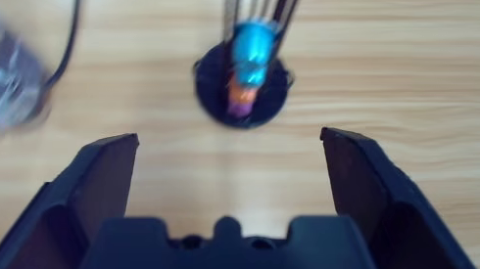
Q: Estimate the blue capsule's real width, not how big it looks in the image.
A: 2.7 cm
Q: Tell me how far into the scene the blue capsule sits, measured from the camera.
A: 19.5 cm
